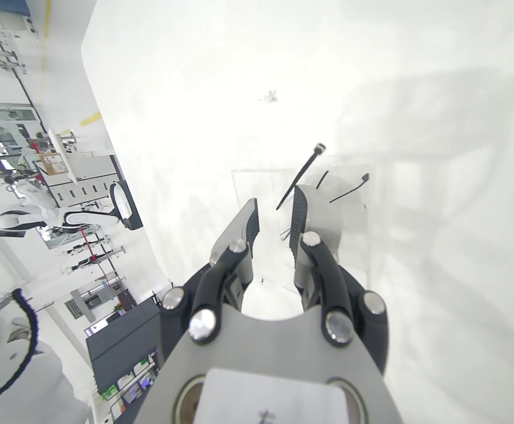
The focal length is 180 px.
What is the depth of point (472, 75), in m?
0.07
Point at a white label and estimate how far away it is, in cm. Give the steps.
Pixel: (233, 396)
Edges: (201, 396), (344, 396)
Size in the image = 344 - 201 = 143 px
Real size: about 3.6 cm
Depth = focal length * real size / size in the image = 180 * 3.6 / 143 = 4.5 cm
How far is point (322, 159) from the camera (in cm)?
12.7
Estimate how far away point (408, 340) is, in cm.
12.9
